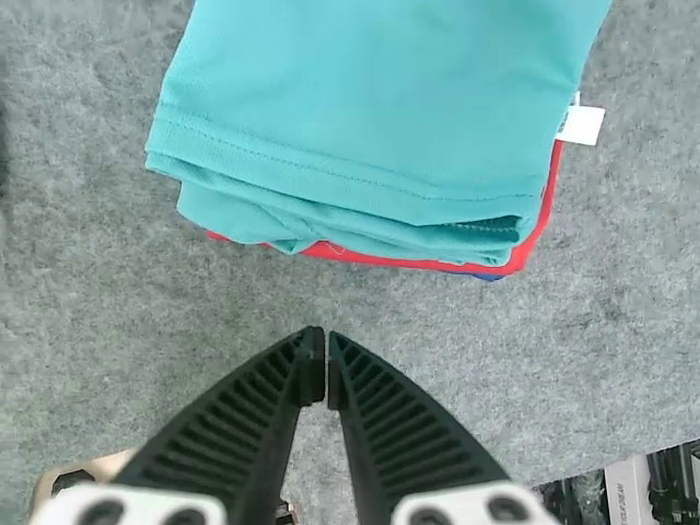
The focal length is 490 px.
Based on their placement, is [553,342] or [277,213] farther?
[553,342]

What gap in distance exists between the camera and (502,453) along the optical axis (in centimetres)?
30.3

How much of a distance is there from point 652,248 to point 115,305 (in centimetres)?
29.6

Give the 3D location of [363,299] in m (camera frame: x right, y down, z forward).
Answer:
(0.002, 0.020, 0.268)

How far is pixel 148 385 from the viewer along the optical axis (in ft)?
0.858

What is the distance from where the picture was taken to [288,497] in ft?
0.947

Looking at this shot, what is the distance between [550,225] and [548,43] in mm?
121

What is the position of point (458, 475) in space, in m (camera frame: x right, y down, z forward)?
(0.017, 0.037, 0.085)

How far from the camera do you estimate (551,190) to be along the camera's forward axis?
19.8 cm

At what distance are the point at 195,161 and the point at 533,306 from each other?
0.200 m

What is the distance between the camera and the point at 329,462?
287mm

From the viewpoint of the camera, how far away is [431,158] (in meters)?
0.177

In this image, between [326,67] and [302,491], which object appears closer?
[326,67]

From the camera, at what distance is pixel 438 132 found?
177 millimetres

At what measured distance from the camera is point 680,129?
272 mm

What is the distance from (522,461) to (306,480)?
0.132 metres

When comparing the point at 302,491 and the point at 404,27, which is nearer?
the point at 404,27

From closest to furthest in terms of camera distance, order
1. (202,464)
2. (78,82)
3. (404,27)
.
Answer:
(202,464) < (404,27) < (78,82)

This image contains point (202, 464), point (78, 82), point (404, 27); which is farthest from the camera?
point (78, 82)

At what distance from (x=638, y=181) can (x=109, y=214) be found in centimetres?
27.9

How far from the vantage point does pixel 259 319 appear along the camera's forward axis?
0.262m

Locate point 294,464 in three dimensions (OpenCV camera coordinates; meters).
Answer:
(-0.038, 0.116, 0.284)

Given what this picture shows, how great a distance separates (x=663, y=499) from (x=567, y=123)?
129.6cm
